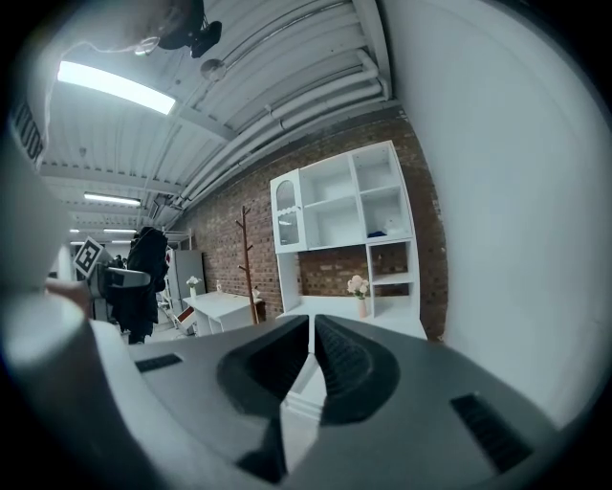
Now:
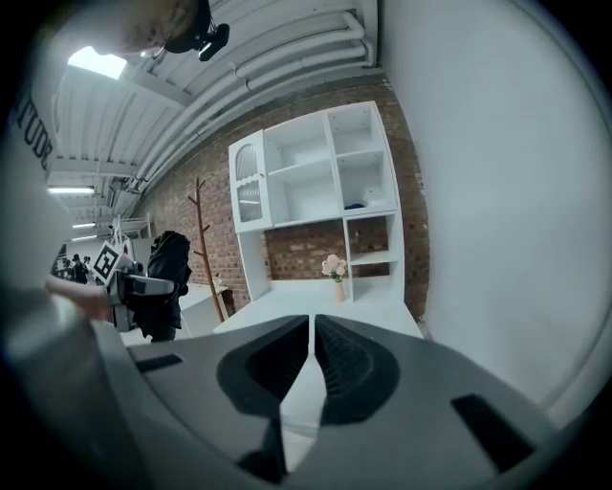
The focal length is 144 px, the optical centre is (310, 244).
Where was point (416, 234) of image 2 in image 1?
[435, 257]
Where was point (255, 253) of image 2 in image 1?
[290, 271]
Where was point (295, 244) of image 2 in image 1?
[324, 265]
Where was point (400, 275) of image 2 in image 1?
[416, 294]
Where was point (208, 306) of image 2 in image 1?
[245, 316]
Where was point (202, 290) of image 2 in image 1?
[237, 300]
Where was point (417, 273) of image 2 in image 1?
[436, 294]
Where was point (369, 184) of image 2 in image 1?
[389, 214]
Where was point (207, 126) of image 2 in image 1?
[248, 158]
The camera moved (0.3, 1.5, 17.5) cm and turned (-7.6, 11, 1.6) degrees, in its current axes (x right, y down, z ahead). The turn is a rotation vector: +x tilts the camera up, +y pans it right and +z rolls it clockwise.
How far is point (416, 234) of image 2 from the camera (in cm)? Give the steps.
Match in image 1: (435, 257)
Lens distortion: too large to triangulate
Depth by eye ≈ 91.5 cm
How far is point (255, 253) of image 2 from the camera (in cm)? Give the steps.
Match in image 1: (290, 271)
Lens distortion: small
Corrected for the turn = (290, 271) rotated by (7.6, -11, -1.6) degrees = (262, 253)
Shift in x = 262 − 255 = 7 px, too small to triangulate
Depth by eye ≈ 108.1 cm
